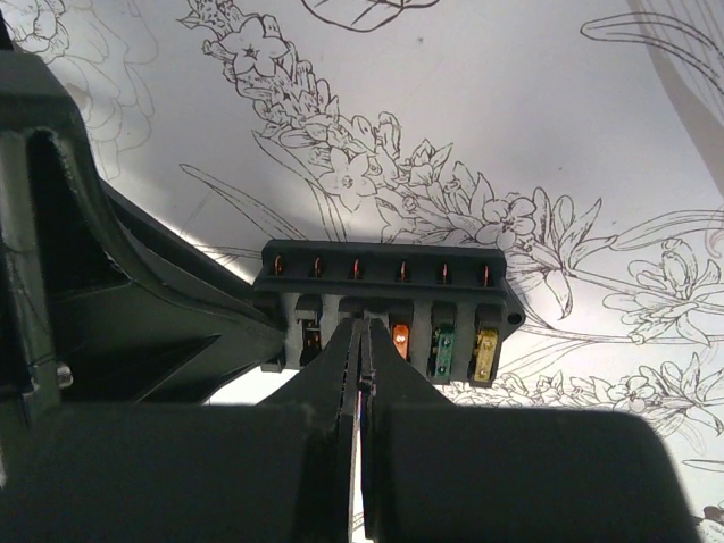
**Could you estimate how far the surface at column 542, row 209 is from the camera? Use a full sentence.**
The estimated depth of the surface at column 542, row 209 from the camera is 0.164 metres.

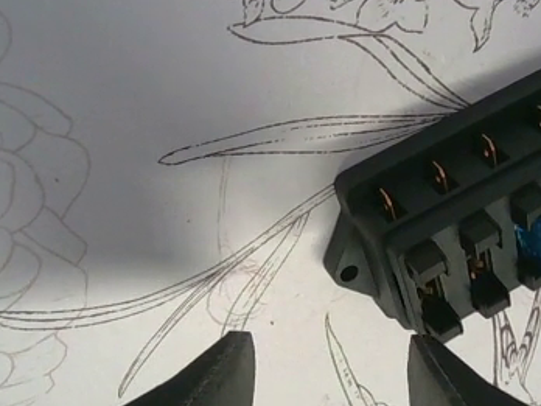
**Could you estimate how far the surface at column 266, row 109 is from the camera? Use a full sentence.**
The estimated depth of the surface at column 266, row 109 from the camera is 0.144 metres.

